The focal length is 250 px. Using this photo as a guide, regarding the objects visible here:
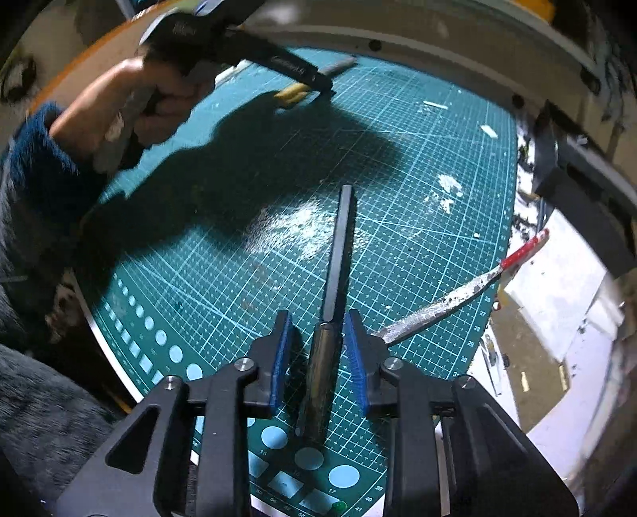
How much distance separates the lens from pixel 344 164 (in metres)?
0.175

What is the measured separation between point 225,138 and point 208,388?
213 mm

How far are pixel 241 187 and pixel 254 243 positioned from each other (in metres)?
0.052

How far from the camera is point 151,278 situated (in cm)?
15.5

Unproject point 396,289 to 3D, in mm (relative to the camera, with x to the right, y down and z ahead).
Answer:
(46, 19, 135)

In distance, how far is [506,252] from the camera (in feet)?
0.441

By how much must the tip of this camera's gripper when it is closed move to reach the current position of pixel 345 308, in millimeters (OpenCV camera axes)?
(15, -8, 5)

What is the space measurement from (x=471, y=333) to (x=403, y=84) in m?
0.264

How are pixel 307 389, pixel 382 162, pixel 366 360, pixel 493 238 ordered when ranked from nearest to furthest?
pixel 366 360 → pixel 307 389 → pixel 493 238 → pixel 382 162

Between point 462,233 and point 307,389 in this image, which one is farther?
point 462,233

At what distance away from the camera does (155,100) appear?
0.122 metres

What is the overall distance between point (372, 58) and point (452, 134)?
7.28 inches

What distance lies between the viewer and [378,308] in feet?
0.434

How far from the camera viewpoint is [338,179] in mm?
169

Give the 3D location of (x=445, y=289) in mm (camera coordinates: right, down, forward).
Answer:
(77, 20, 132)

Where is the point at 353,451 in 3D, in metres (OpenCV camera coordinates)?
(0.020, 0.107, 0.102)

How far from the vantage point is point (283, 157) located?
184 millimetres

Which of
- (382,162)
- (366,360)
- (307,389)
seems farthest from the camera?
(382,162)

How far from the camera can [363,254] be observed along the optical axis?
146 millimetres

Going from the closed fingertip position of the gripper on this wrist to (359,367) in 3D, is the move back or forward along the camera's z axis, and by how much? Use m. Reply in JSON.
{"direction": "back", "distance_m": 0.049}

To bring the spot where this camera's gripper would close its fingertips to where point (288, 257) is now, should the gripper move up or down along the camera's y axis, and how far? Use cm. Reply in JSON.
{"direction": "up", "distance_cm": 3.6}

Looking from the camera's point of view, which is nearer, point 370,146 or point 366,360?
point 366,360

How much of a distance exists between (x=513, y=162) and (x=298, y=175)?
0.202 metres

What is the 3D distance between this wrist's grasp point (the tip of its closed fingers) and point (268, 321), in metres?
0.029

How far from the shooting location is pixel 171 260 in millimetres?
159

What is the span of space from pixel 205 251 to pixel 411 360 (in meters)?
0.148
